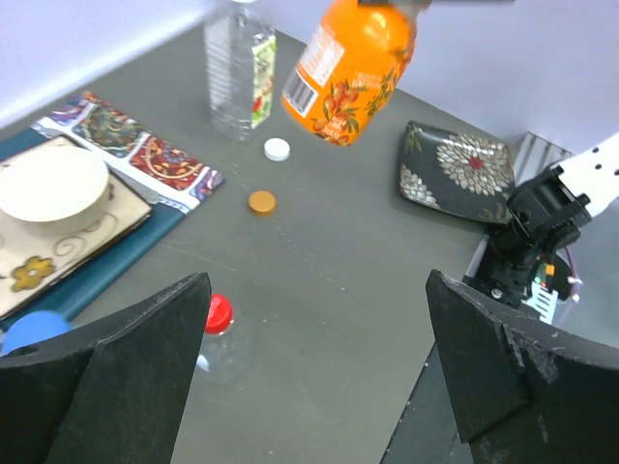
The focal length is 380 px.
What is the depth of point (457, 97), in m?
0.762
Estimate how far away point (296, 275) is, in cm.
50.4
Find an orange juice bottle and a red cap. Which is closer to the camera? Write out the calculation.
Orange juice bottle: pixel (353, 62), depth: about 22.3 cm
Red cap: pixel (220, 316), depth: about 29.8 cm
Depths: 22.3 < 29.8
Closer to the camera: orange juice bottle
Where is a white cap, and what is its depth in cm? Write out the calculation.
Position in the image: (276, 147)
Opposite edges: (264, 149), (289, 149)
Apparent size = 289 - 264 = 25 px
Actual size: about 4.1 cm
Depth = focal length * actual size / apparent size = 380 * 4.1 / 25 = 62.3 cm
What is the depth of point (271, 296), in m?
0.483
